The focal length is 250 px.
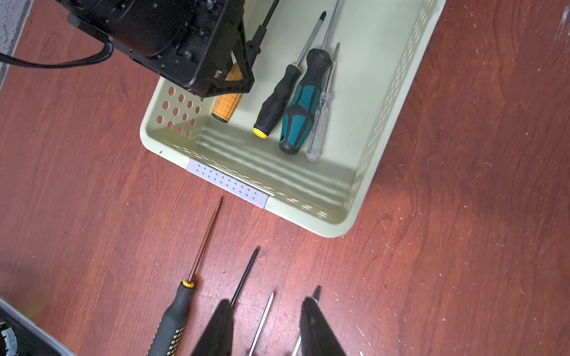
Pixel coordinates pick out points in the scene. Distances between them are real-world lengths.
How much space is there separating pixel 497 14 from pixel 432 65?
7.2cm

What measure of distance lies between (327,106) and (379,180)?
0.090 m

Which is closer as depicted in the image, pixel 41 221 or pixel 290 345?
pixel 290 345

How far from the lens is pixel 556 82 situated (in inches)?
9.33

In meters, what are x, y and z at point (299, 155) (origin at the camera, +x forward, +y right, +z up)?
(0.274, 0.015, 0.024)

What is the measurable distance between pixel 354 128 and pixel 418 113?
0.063m

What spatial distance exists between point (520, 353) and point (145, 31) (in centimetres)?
36.4

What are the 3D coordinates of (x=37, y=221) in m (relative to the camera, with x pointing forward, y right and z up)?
(0.343, -0.367, -0.060)

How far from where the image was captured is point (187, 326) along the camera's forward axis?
28.1cm

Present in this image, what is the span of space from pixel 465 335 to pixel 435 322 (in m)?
0.024

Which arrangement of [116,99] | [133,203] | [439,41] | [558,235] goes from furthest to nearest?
[116,99] → [133,203] → [439,41] → [558,235]

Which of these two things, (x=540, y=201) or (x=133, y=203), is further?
(x=133, y=203)

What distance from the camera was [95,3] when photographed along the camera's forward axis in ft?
0.390

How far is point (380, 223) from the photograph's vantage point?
25.2 cm

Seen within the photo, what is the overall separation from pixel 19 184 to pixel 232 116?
365 mm

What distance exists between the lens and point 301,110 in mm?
251

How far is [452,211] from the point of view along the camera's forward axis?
0.793 ft

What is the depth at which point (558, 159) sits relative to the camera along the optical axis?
231 mm

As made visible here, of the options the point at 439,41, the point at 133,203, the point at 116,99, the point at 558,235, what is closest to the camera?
the point at 558,235

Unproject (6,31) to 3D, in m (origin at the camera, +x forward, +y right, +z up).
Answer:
(0.453, -0.561, 0.277)

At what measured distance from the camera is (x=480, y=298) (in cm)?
23.1

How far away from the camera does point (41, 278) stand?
33.0 centimetres

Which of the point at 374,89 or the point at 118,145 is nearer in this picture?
the point at 374,89
